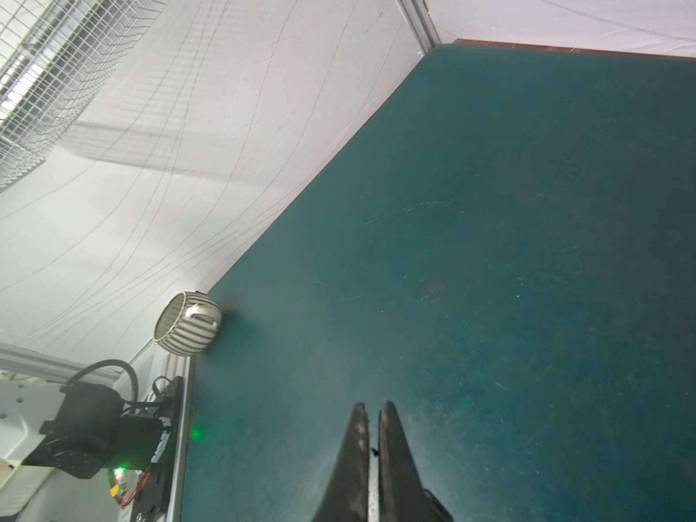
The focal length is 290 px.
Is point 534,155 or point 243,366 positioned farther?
point 243,366

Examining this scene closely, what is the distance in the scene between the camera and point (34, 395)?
14.74 inches

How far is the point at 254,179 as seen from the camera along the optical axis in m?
0.630

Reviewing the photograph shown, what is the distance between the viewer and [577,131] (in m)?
0.291

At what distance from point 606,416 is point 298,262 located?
0.426m

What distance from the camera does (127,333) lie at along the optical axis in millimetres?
726

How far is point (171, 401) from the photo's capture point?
20.41 inches

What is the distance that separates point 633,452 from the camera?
165 millimetres

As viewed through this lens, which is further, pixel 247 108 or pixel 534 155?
pixel 247 108

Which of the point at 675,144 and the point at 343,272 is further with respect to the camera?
the point at 343,272

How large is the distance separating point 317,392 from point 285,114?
0.486 m

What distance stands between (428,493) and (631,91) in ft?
1.319

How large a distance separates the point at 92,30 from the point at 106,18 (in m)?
0.026

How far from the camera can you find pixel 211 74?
521 mm

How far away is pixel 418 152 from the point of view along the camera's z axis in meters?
0.451

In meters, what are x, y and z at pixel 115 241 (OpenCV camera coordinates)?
(-0.456, -0.038, 0.615)

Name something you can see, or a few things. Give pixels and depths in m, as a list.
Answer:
- striped cup (189, 323): 0.524 m

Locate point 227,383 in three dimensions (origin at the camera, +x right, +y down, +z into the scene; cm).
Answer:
(-18.3, 17.5, 47.2)
